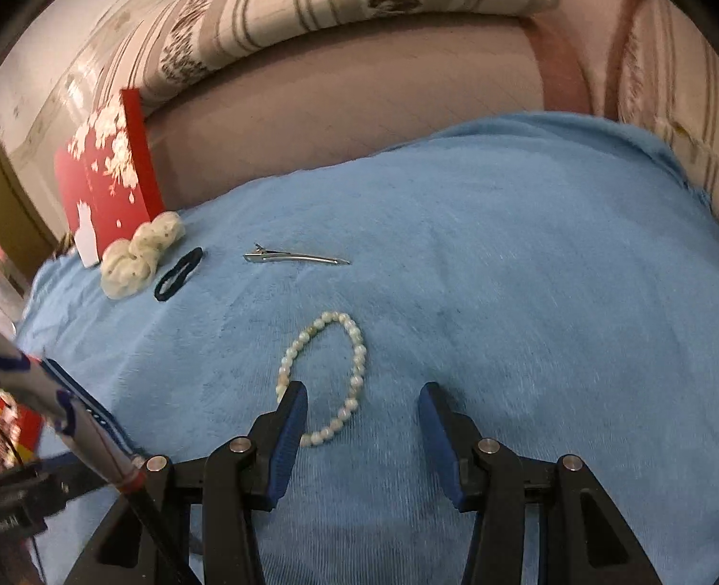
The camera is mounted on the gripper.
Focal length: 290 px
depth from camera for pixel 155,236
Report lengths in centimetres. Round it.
25 cm.
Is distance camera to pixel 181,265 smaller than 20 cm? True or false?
False.
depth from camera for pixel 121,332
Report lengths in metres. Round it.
0.20 m.
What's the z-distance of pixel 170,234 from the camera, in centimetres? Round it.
26 cm.
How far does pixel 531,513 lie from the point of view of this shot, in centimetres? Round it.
7 cm.
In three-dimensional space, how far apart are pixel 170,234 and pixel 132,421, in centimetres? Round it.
20 cm.
